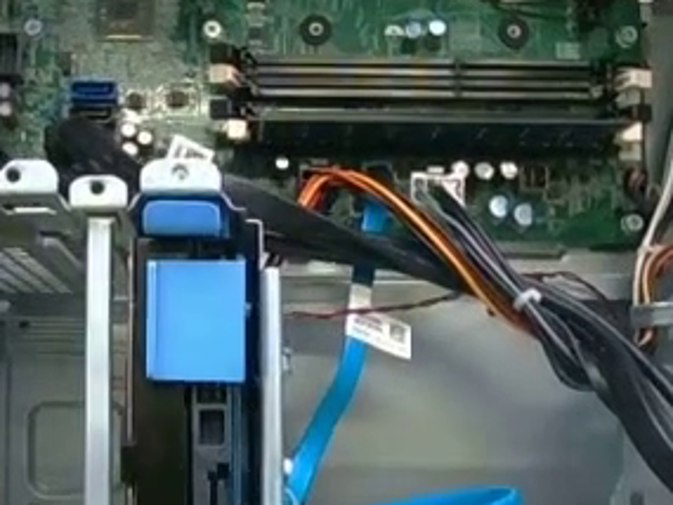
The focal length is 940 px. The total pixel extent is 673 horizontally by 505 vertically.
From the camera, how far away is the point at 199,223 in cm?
20.0

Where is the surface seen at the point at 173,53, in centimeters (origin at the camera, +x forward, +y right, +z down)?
(35.5, -6.1, -7.3)

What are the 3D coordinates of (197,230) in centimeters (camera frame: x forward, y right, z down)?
(20.0, -3.0, -0.5)

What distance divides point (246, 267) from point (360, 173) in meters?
0.115

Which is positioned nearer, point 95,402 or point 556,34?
point 95,402

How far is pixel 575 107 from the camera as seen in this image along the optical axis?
36.6cm

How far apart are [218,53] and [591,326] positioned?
158 mm

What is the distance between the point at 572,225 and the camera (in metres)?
0.362

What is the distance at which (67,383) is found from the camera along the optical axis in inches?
13.53

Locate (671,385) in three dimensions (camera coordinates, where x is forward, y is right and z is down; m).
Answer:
(0.275, 0.096, 0.039)

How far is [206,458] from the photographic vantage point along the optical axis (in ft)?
0.654

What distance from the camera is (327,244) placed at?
0.291 metres

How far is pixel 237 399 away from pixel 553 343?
0.123m

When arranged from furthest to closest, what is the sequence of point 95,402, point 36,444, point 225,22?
1. point 225,22
2. point 36,444
3. point 95,402

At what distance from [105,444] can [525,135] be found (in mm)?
206

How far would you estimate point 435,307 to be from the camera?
367mm

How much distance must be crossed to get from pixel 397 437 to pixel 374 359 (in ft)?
0.102

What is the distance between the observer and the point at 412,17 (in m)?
0.368

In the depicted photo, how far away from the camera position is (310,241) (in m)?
0.290

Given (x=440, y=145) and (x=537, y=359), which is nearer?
(x=440, y=145)

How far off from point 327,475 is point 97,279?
17.7cm

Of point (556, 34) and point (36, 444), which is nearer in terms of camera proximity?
point (36, 444)

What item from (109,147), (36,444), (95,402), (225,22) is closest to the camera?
(95,402)
